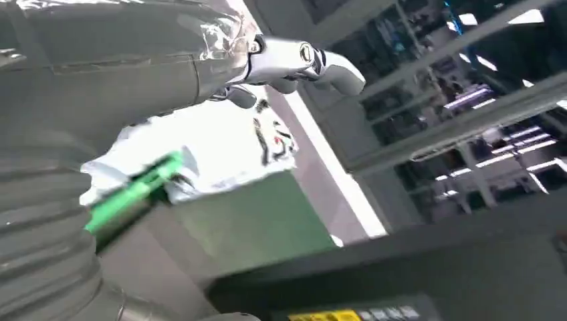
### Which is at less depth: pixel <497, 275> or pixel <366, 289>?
Pixel <497, 275>

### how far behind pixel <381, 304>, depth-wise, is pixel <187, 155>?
15.1 cm

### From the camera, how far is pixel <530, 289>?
23.6 cm

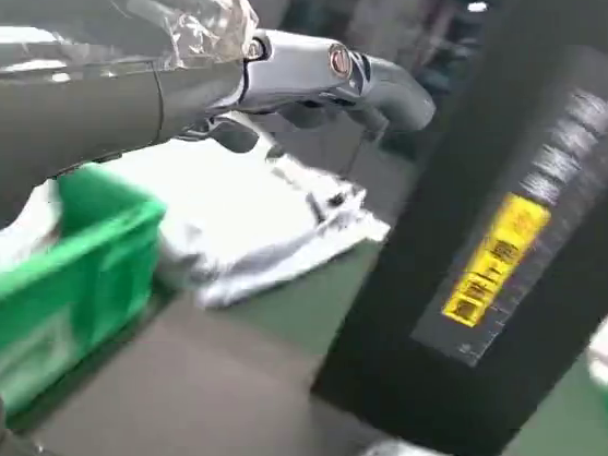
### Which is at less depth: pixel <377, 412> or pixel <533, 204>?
Pixel <533, 204>

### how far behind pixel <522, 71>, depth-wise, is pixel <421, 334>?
7.7 cm

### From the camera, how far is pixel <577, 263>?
29.4 cm

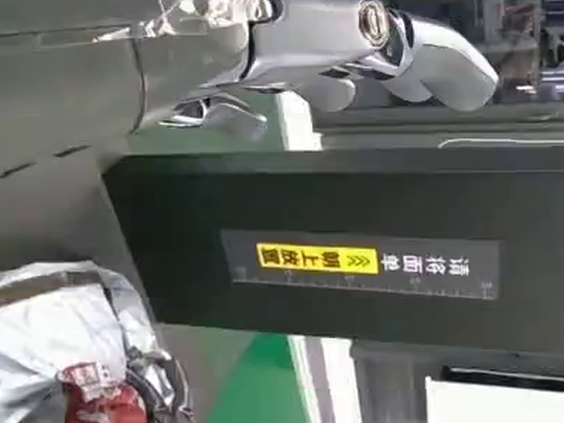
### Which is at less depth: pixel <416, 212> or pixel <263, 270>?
Pixel <416, 212>

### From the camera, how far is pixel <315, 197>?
43.4 cm

